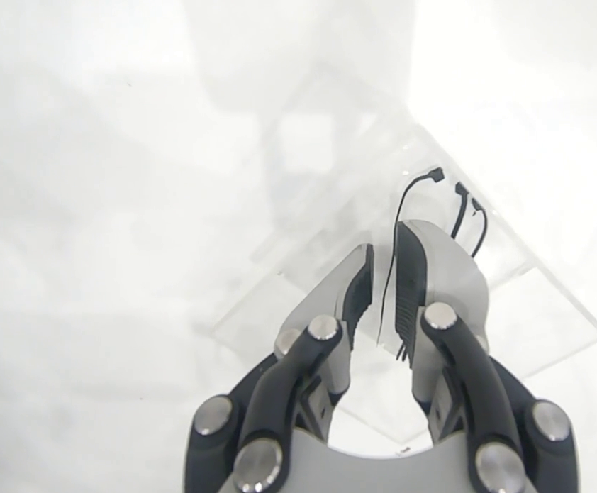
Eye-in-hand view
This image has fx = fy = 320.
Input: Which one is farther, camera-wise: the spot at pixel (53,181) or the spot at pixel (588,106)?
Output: In terms of distance to the camera, between the spot at pixel (53,181) and the spot at pixel (588,106) the larger belongs to the spot at pixel (53,181).
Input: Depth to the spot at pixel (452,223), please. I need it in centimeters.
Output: The spot at pixel (452,223) has a depth from the camera of 11.9 cm.
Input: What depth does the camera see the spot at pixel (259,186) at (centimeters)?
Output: Along the camera's viewing axis, the spot at pixel (259,186) is 13.2 cm out.
